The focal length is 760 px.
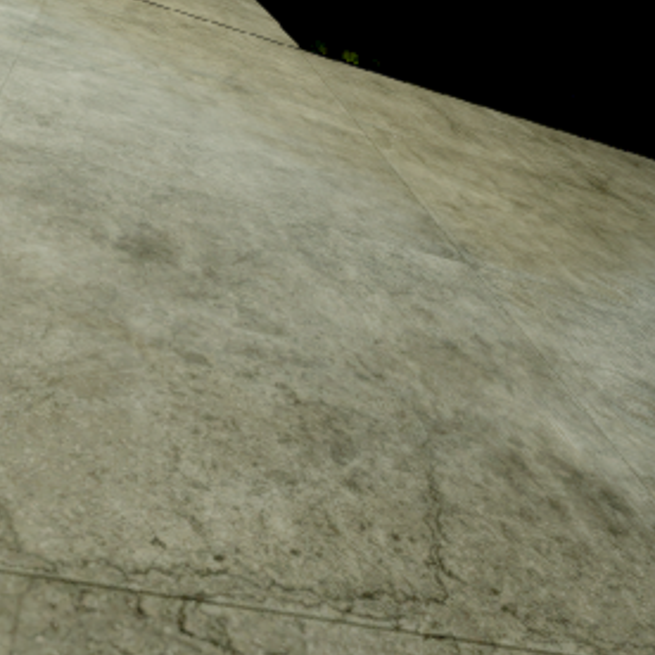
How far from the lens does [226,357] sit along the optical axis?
1.24 metres

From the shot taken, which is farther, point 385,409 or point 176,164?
point 176,164

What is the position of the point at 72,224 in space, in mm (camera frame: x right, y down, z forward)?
(-500, -200, 1448)

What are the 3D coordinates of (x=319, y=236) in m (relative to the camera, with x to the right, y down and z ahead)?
(-0.04, -0.21, 1.90)

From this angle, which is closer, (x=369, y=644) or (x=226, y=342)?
(x=369, y=644)

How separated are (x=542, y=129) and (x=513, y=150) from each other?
95 centimetres

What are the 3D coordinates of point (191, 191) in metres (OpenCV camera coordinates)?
(-0.34, -0.32, 1.85)

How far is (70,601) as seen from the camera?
699 millimetres

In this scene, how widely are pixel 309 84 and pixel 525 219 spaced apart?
1.26 m

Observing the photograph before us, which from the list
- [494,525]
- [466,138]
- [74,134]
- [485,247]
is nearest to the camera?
[494,525]

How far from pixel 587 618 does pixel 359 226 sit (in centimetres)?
125

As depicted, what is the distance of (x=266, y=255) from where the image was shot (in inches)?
66.0

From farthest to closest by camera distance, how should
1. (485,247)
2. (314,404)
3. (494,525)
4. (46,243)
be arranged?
(485,247), (46,243), (314,404), (494,525)

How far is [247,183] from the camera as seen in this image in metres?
2.04

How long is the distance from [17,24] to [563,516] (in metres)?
2.42

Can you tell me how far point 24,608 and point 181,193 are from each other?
4.20ft

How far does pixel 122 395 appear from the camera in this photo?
3.39 feet

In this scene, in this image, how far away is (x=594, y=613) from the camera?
40.8 inches

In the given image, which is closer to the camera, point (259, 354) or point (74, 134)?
point (259, 354)

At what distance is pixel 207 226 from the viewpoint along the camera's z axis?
1.69 metres

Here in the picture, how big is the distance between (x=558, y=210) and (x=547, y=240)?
48 cm

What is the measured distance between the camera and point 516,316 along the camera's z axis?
1907 millimetres

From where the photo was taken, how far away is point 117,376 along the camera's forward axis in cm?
107
